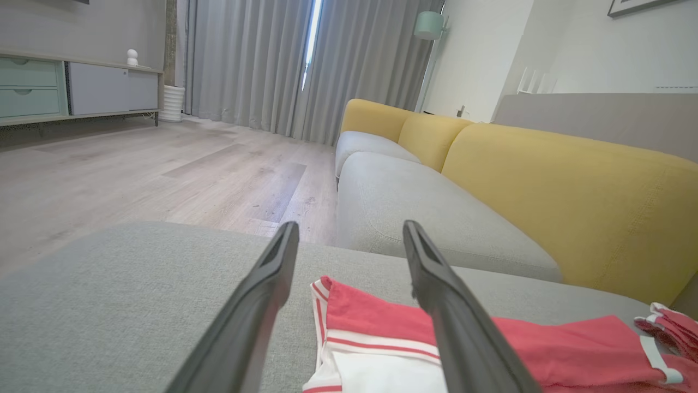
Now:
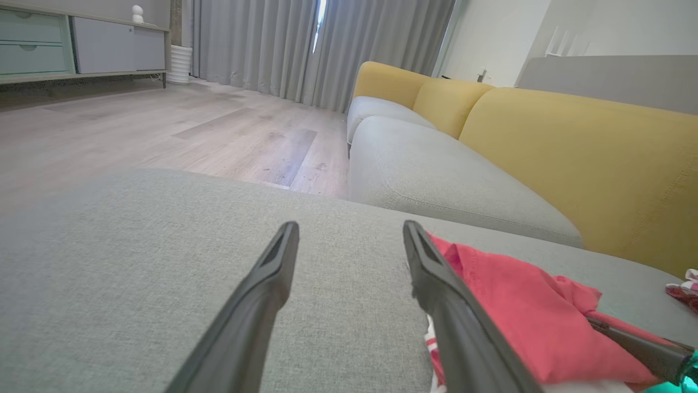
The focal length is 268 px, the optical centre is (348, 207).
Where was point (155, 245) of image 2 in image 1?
[145, 308]
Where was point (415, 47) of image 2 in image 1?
[398, 84]
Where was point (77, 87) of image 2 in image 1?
[69, 126]
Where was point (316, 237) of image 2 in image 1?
[297, 291]
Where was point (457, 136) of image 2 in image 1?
[440, 170]
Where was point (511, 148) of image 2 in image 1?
[490, 181]
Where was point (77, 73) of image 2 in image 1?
[70, 114]
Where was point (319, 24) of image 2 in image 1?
[307, 64]
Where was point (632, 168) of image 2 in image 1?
[600, 202]
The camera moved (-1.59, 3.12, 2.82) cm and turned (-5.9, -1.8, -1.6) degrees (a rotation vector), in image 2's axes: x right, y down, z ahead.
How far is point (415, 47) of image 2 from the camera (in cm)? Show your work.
In image 1: (398, 84)
Lens distortion: small
Without the rotation = (398, 84) rotated by (5.9, 1.8, 1.6) degrees = (414, 49)
Disparity in y = 49 − 47 = 2 px, too small to triangulate
Depth ≈ 322.5 cm
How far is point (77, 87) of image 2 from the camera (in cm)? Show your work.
In image 1: (69, 126)
Lens distortion: too large to triangulate
Depth ≈ 181.4 cm
